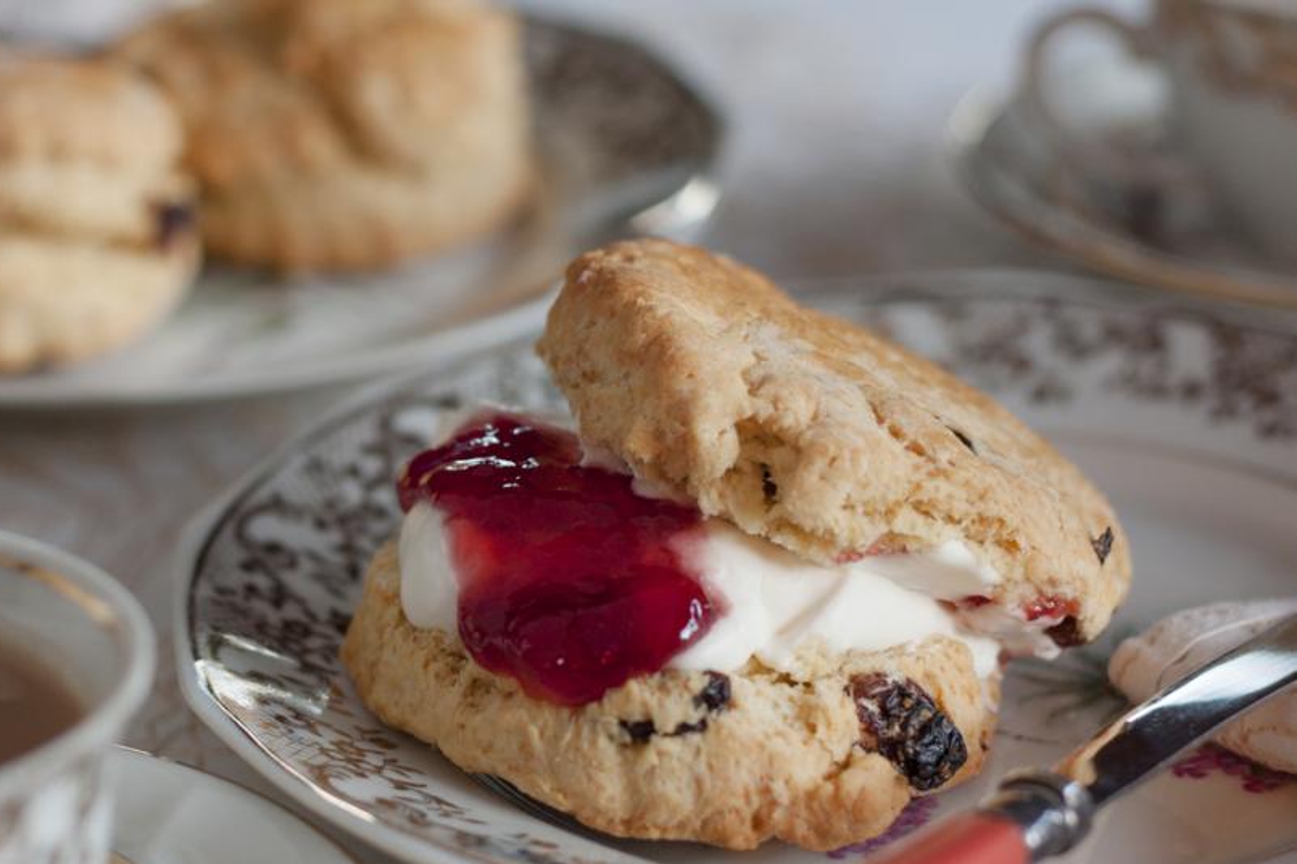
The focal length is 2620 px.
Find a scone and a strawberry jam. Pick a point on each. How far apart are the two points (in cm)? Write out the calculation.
Scone: pixel (729, 569), depth ≈ 27.5 cm
Strawberry jam: pixel (559, 560), depth ≈ 27.6 cm
Difference in the image plane ≈ 1.8 cm
Depth difference = 27.6 − 27.5 = 0.1 cm
Distance = √(difference in the image plane² + depth difference²) = √(1.8² + 0.1²) = 1.8 cm
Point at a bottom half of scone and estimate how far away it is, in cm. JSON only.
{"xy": [690, 732], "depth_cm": 27.0}
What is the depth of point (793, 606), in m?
0.28
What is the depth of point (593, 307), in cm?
28.8
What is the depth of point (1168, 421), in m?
0.37
